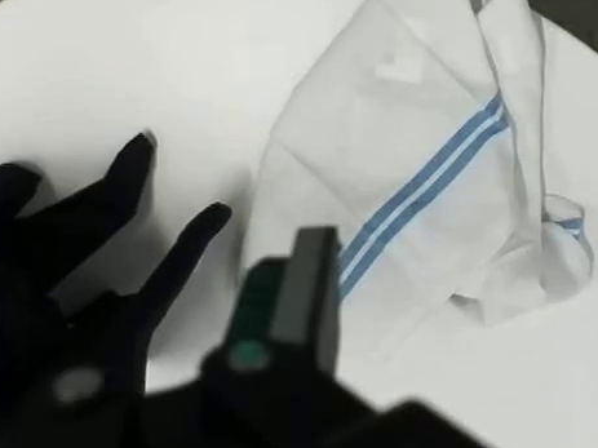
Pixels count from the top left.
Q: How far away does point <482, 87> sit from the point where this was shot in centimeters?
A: 71.6
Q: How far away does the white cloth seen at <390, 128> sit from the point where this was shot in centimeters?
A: 74.7
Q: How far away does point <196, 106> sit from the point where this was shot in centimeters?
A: 81.2
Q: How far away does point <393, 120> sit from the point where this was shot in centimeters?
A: 74.5
